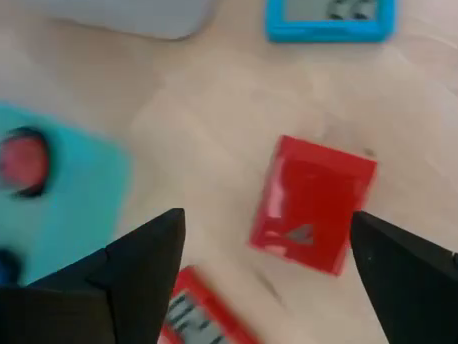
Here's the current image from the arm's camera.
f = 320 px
The flat teal rectangle at (85, 189) is located 5.5 inches from the end effector's fingertips.
The gap between the jaw tips and the flat red rectangle at (315, 204) is about 1.8 inches.
